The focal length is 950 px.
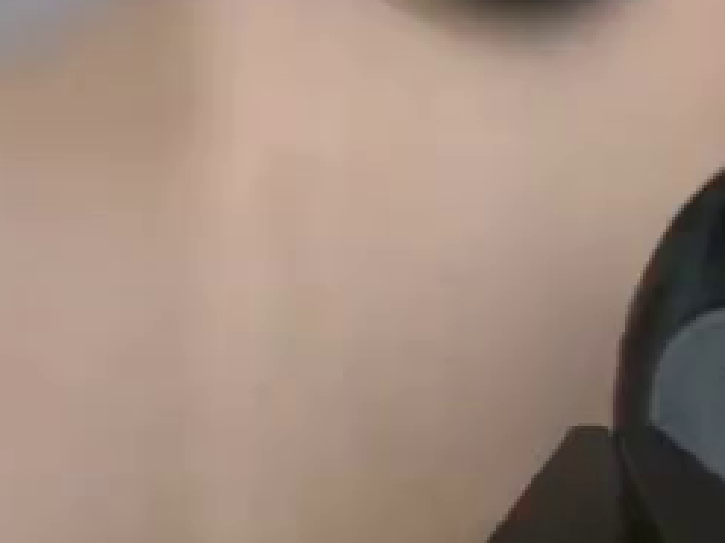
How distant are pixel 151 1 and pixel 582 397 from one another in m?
0.107

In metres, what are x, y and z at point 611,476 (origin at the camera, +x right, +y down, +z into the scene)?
(0.023, 0.019, 0.086)

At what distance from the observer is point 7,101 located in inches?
7.11

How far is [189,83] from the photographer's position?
18.1cm

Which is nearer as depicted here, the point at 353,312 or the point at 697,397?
the point at 697,397

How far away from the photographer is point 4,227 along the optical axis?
0.176 metres

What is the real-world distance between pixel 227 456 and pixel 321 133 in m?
0.060

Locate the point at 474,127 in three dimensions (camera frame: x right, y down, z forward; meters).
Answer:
(0.021, -0.027, 0.178)

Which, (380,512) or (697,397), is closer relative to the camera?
(697,397)

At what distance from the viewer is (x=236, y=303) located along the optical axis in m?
0.172

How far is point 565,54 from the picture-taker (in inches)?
7.14

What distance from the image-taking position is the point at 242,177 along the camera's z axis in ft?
0.581

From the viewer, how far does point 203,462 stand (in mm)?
166

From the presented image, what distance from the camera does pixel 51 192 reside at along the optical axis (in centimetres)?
17.7

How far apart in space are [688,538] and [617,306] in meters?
0.102

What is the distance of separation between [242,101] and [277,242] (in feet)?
0.089

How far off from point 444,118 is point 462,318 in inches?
1.49

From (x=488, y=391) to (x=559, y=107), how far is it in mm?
56

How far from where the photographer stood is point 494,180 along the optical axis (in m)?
0.176

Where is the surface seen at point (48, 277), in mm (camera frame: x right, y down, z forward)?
(-52, 1, 174)
